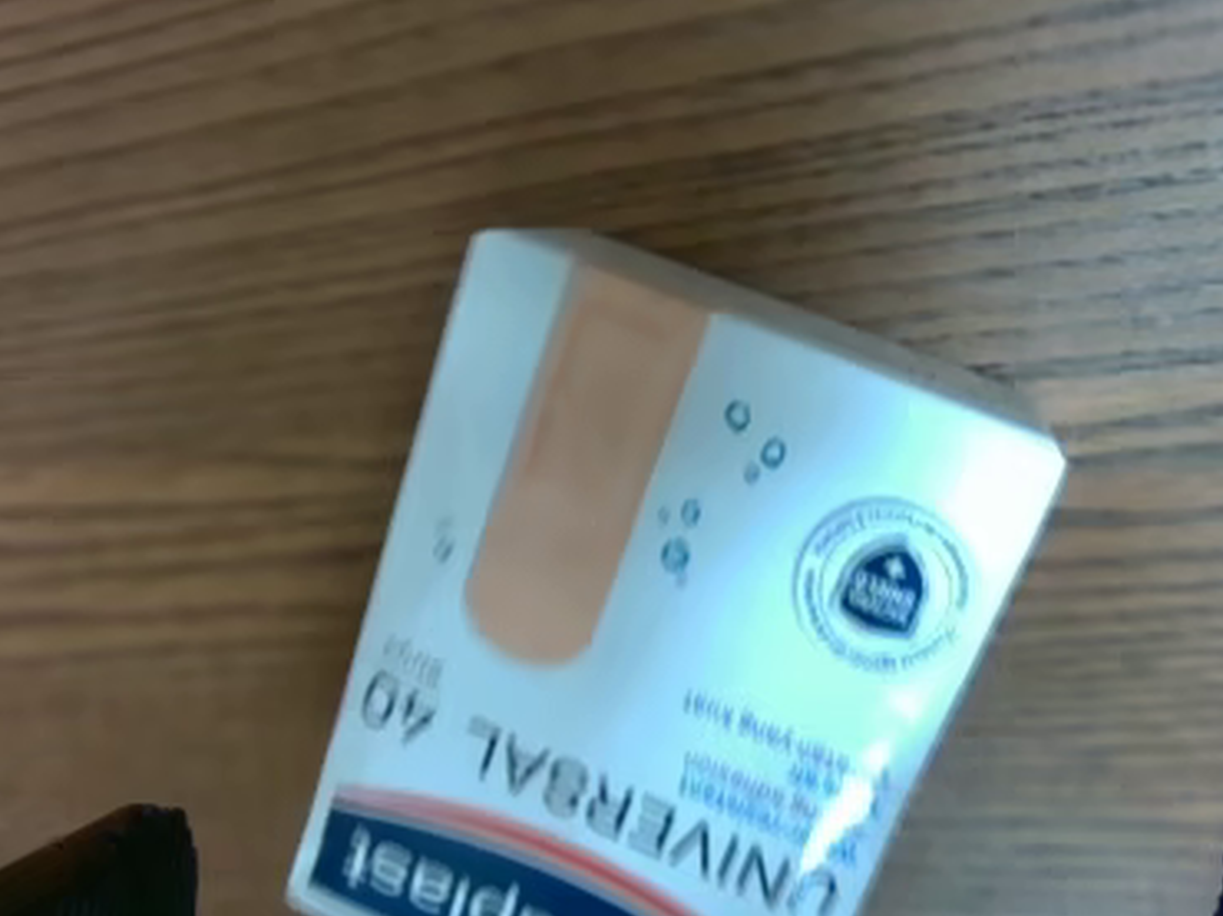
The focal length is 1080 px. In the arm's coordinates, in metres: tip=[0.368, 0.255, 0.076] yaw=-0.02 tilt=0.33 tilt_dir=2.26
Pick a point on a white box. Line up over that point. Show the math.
White box: pixel (722, 504)
Going straight down, the gripper lands at: (776, 668)
Offset right in the image ~ -0.007 m
Offset up in the image ~ 0.022 m
Image right, in the arm's axes = (cos(yaw), sin(yaw)) = (cos(-0.02), sin(-0.02)) = (1.000, -0.020)
Image up, in the arm's axes = (-sin(yaw), cos(yaw)) = (0.020, 1.000)
Move = offset right * image right + offset up * image up = -0.007 * (1.000, -0.020) + 0.022 * (0.020, 1.000) = (-0.007, 0.022) m
Goal = tip + move = (0.368, 0.255) + (-0.007, 0.022) = (0.361, 0.277) m
Length of the move = sqrt((-0.007)**2 + 0.022**2) = 0.023 m
Lined up to begin with (within 0.02 m)? 0.023 >= 0.02, so no
